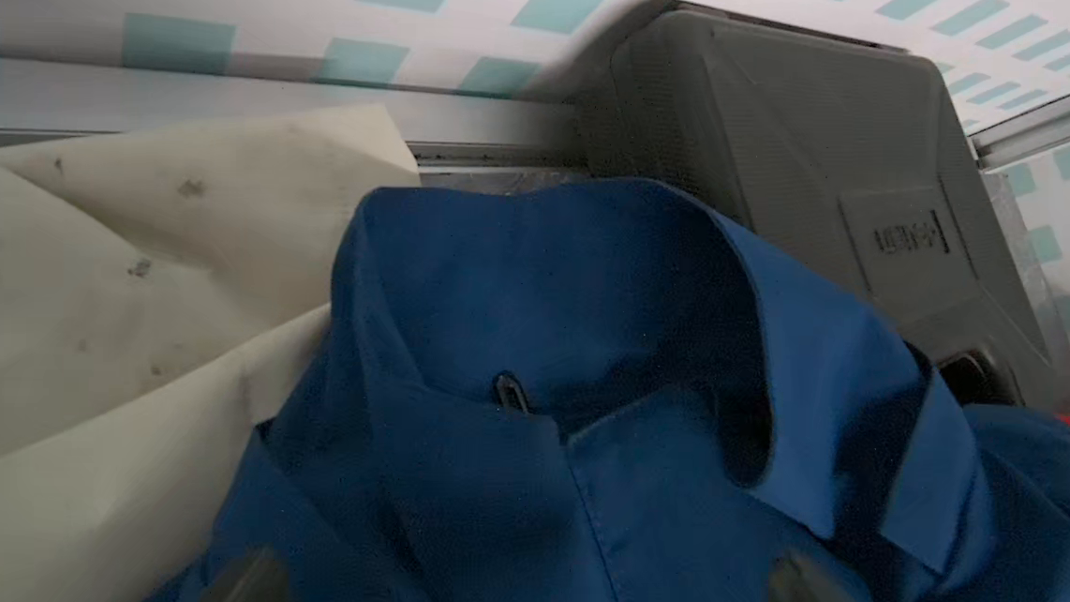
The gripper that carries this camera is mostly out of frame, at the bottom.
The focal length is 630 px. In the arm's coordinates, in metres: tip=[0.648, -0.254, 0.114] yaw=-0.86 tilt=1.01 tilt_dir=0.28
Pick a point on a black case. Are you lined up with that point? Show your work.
Black case: at (831, 193)
Spot straight below the gripper: (361, 567)
Gap right in the picture ≈ 0.165 m
Gap up in the picture ≈ 0.121 m
Picture right, in the arm's axes = (cos(yaw), sin(yaw)) = (cos(-0.86), sin(-0.86)) = (0.652, -0.758)
Picture up, in the arm's axes = (-sin(yaw), cos(yaw)) = (0.758, 0.652)
Move = gap right · picture right + gap up · picture up = 0.165 · (0.652, -0.758) + 0.121 · (0.758, 0.652) = (0.199, -0.046) m
New position = tip + move = (0.648, -0.254) + (0.199, -0.046) = (0.847, -0.300) m
Distance to move = √(0.199² + (-0.046)²) = 0.204 m
Lined up (within 0.02 m)? 0.204 ≥ 0.02, so no
